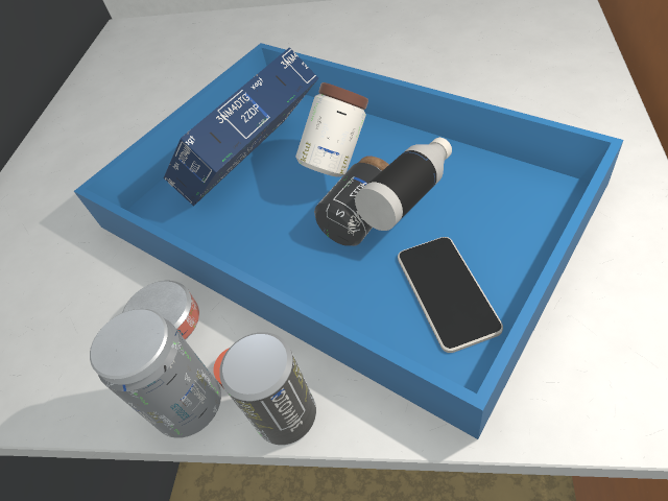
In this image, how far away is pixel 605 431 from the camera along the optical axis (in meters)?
0.491

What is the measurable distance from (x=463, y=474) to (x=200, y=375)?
1059 millimetres

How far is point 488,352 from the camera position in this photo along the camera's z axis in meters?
0.559

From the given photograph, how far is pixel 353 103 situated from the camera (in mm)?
649

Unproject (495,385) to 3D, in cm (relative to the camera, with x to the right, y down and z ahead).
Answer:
(14.5, 12.1, 46.1)

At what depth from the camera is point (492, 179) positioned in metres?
0.718

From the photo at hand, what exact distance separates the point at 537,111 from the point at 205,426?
2.140ft

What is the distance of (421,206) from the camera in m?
0.707

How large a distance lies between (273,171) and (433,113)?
0.838ft

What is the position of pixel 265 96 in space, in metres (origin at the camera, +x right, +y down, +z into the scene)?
(-0.091, -0.207, 0.702)

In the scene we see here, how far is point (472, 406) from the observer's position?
456 millimetres

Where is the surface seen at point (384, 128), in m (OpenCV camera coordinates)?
(0.080, -0.193, 0.822)

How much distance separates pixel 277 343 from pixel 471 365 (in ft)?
0.716

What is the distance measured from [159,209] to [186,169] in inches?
4.66

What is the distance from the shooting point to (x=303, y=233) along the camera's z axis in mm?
710

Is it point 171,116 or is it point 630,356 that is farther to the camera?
point 171,116

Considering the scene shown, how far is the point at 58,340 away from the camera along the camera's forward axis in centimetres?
66.6

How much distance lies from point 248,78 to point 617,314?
675mm

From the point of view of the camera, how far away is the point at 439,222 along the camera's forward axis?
683mm
